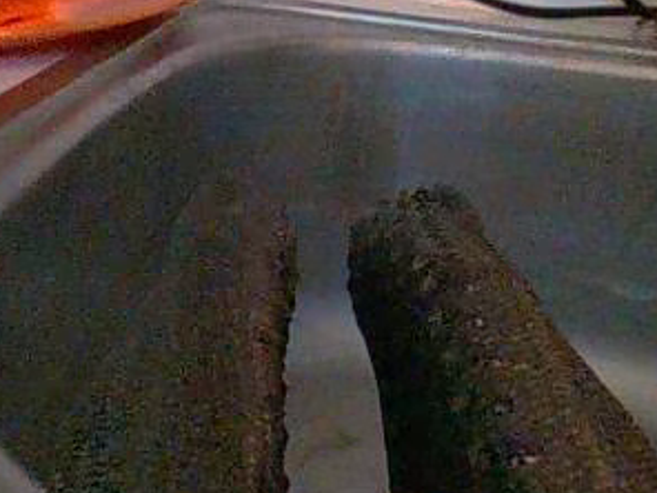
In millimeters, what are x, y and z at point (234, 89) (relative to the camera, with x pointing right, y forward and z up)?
(-43, 394, 70)

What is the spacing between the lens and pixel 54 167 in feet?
0.869

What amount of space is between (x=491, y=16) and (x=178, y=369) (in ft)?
1.462

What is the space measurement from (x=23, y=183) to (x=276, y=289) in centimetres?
18.4

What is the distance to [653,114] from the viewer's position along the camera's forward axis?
42.9cm

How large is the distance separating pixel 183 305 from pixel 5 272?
0.167 meters

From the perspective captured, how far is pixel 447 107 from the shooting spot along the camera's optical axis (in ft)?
1.428

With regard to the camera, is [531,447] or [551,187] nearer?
[531,447]

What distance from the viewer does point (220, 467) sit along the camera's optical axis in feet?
0.203

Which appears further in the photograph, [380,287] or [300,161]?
[300,161]

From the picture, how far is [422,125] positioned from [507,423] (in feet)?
1.239

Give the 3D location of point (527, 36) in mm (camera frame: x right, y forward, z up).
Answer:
(97, 440, 104)

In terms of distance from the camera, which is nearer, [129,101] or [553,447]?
[553,447]

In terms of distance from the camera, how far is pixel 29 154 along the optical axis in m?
0.260

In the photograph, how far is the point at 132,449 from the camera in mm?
64

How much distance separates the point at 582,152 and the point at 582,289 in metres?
0.071

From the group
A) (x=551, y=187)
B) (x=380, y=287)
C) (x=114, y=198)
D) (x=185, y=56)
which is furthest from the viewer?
(x=551, y=187)

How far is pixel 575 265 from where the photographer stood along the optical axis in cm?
45.7

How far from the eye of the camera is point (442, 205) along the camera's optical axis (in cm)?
9.5

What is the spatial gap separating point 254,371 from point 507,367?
0.065ft

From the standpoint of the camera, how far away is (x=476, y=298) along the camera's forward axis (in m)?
0.079

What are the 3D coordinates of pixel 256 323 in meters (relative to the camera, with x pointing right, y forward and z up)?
(-0.006, 0.075, -0.006)

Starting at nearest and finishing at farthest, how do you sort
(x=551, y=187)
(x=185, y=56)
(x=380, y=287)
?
(x=380, y=287)
(x=185, y=56)
(x=551, y=187)
